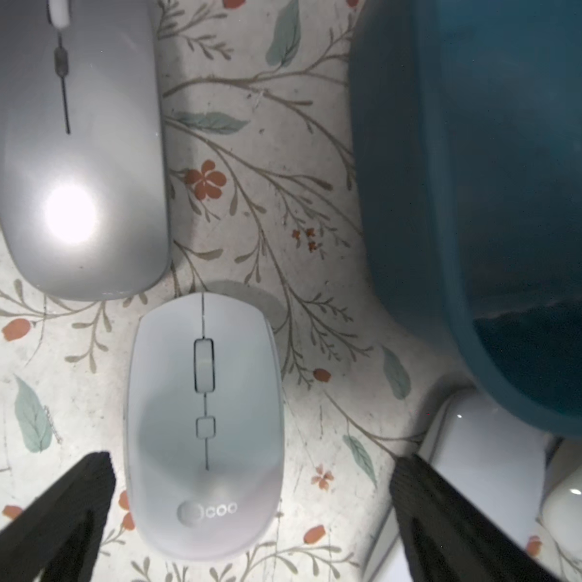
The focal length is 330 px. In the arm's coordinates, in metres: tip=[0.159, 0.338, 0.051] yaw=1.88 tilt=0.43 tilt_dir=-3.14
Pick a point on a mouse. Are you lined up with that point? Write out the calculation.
Mouse: pixel (204, 409)
Going straight down, the gripper lands at: (256, 449)
Gap right in the picture ≈ -0.017 m
Gap up in the picture ≈ 0.013 m
Picture right, in the arm's axes = (cos(yaw), sin(yaw)) = (cos(1.88), sin(1.88)) = (-0.304, 0.953)
Picture up, in the arm's axes = (-sin(yaw), cos(yaw)) = (-0.953, -0.304)
Move = gap right · picture right + gap up · picture up = -0.017 · (-0.304, 0.953) + 0.013 · (-0.953, -0.304) = (-0.007, -0.020) m
Goal = tip + move = (0.159, 0.338) + (-0.007, -0.020) = (0.152, 0.318) m
Distance to move = √((-0.007)² + (-0.020)²) = 0.021 m
Lined up (within 0.02 m)? 0.021 ≥ 0.02, so no
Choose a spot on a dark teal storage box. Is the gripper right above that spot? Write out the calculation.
Dark teal storage box: pixel (543, 120)
Going straight down, the gripper lands at: (256, 449)
Gap right in the picture ≈ 0.133 m
Gap up in the picture ≈ 0.119 m
Picture right, in the arm's axes = (cos(yaw), sin(yaw)) = (cos(1.88), sin(1.88)) = (-0.304, 0.953)
Picture up, in the arm's axes = (-sin(yaw), cos(yaw)) = (-0.953, -0.304)
Move = gap right · picture right + gap up · picture up = 0.133 · (-0.304, 0.953) + 0.119 · (-0.953, -0.304) = (-0.154, 0.091) m
Goal = tip + move = (0.159, 0.338) + (-0.154, 0.091) = (0.005, 0.429) m
Distance to move = √((-0.154)² + 0.091²) = 0.179 m
Lined up (within 0.02 m)? 0.179 ≥ 0.02, so no
